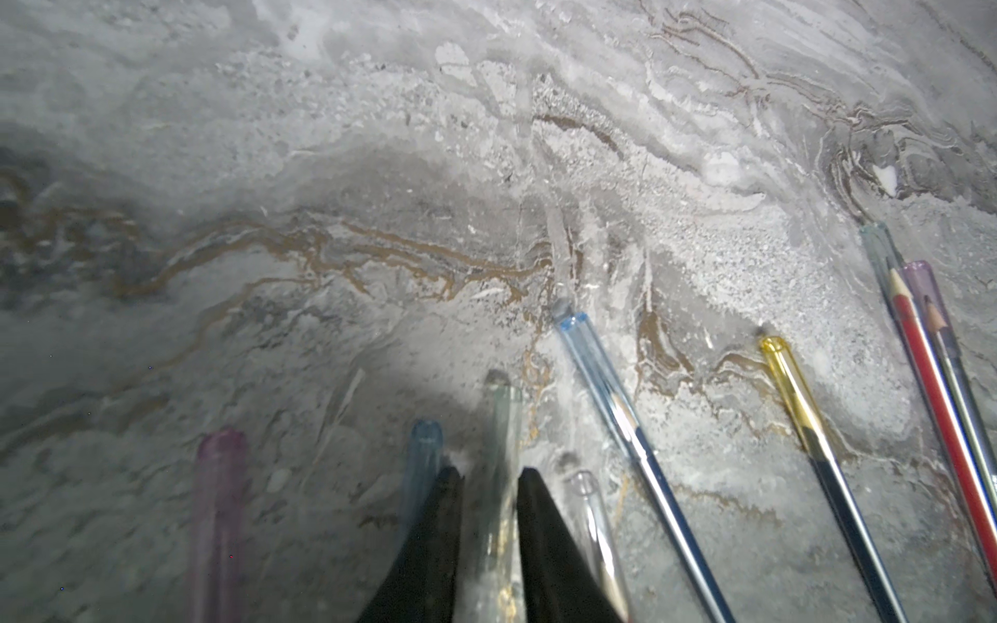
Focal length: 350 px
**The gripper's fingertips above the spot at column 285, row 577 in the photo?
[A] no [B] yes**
B

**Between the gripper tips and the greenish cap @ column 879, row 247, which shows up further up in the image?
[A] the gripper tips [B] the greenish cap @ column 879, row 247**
B

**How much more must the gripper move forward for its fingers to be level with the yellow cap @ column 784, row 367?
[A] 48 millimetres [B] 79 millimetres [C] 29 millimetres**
A

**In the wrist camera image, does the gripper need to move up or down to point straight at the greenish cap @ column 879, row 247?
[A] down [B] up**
B

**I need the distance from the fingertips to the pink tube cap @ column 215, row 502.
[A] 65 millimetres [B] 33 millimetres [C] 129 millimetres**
A

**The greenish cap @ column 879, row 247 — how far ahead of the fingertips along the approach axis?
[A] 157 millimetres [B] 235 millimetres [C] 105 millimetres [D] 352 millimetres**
C

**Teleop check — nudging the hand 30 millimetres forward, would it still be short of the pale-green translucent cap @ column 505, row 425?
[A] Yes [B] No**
B

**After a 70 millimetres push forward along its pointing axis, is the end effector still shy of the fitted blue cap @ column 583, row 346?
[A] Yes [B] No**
B

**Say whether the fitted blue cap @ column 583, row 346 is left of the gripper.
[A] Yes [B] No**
B

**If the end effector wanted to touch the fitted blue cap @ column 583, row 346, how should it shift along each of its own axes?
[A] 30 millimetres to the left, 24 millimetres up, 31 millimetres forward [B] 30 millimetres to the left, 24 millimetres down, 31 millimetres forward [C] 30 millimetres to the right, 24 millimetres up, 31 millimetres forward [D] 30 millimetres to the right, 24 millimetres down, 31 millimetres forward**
C

